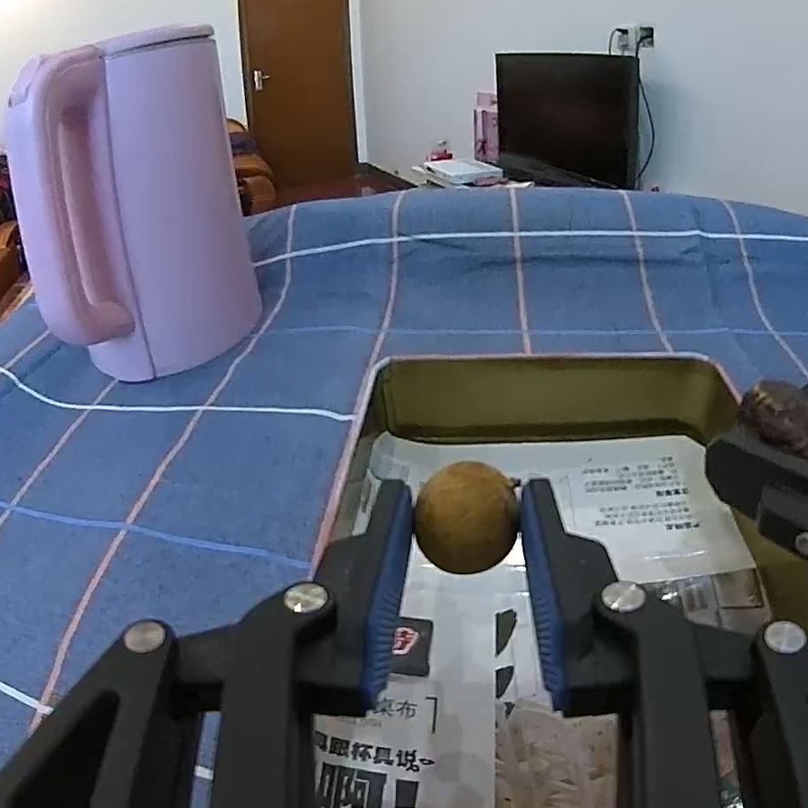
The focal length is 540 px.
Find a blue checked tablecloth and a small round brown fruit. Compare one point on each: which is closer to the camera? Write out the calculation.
Blue checked tablecloth: at (39, 462), depth ≈ 22.3 cm
Small round brown fruit: at (466, 519), depth ≈ 11.3 cm
Comparison: 11.3 < 22.3
Answer: small round brown fruit
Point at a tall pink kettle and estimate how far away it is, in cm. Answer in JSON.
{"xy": [127, 198], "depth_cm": 24.9}
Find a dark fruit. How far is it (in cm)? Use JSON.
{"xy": [802, 427], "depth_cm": 10.7}
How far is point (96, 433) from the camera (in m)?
0.249
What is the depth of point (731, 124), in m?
1.260
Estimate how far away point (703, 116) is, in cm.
133.6
